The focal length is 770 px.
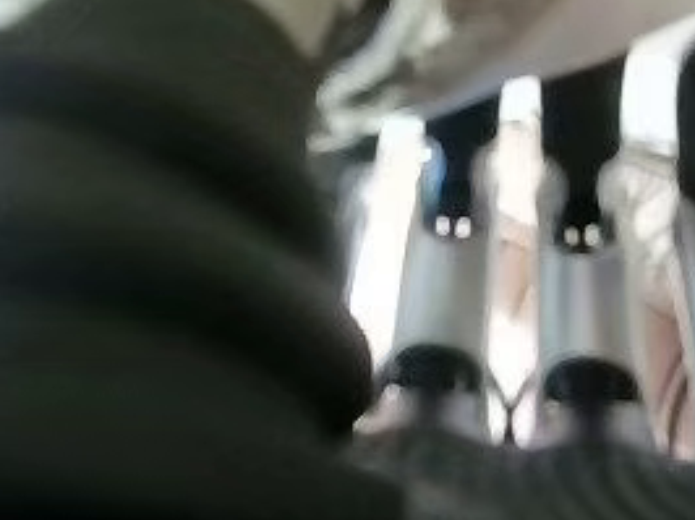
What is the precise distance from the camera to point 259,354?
6.0cm

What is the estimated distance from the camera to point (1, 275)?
0.052 m

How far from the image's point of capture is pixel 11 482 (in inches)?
1.85

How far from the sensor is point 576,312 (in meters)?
0.117

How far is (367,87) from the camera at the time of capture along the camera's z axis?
0.399ft

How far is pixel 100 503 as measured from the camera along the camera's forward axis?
0.159 ft

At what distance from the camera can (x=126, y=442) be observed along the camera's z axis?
50mm
